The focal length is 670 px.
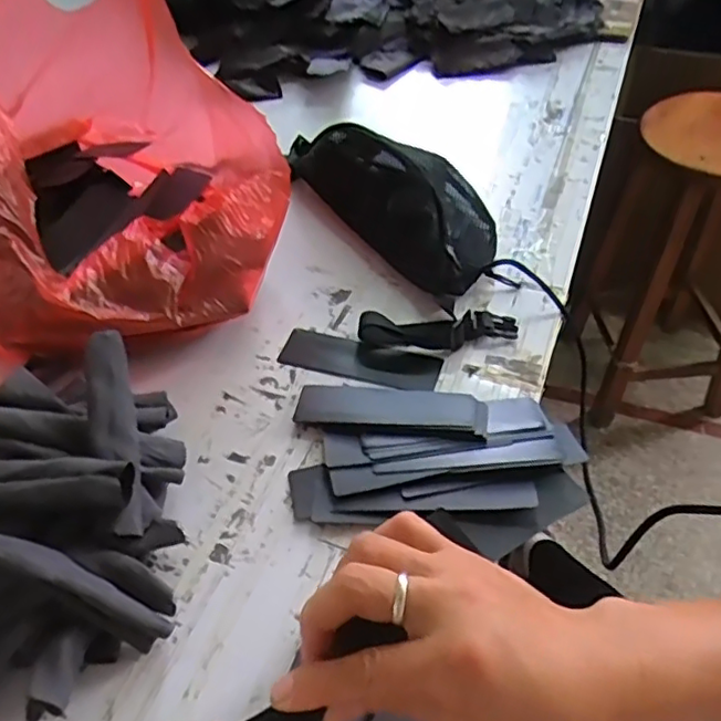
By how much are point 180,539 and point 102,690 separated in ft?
0.35

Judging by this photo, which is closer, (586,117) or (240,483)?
(240,483)

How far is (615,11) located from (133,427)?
40.26 inches

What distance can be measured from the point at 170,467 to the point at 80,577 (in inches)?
4.29

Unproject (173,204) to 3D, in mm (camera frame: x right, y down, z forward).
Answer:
(-215, -179, 764)

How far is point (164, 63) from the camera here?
0.71 m

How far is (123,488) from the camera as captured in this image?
45.8 cm

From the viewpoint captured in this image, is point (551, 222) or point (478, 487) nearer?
point (478, 487)

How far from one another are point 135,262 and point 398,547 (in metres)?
0.39

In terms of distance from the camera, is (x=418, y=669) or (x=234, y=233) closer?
(x=418, y=669)

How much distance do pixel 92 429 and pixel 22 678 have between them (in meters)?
0.16

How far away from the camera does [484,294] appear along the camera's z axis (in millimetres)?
675

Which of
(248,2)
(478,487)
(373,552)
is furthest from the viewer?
(248,2)

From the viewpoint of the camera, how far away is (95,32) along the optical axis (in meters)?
0.69

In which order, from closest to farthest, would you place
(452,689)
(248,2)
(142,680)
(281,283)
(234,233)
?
(452,689), (142,680), (234,233), (281,283), (248,2)

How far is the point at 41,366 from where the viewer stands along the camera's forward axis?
1.984 ft

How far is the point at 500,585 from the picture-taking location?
0.29 m

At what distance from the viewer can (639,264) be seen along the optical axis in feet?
4.60

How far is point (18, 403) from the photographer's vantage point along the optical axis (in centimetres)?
48.1

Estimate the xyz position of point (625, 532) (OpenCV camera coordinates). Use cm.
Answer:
(52.8, 34.3, 133.0)

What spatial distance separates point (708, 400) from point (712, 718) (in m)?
1.36

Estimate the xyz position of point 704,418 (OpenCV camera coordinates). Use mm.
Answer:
(771, 130, 1494)

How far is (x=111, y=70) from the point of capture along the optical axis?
2.354 feet
